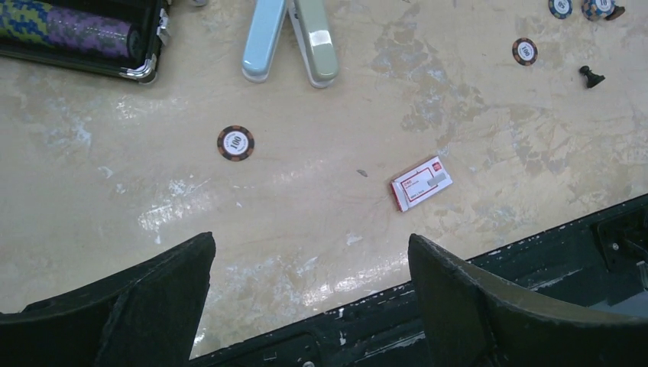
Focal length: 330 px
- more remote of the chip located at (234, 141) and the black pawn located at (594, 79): the black pawn
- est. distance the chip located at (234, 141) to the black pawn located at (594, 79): 20 inches
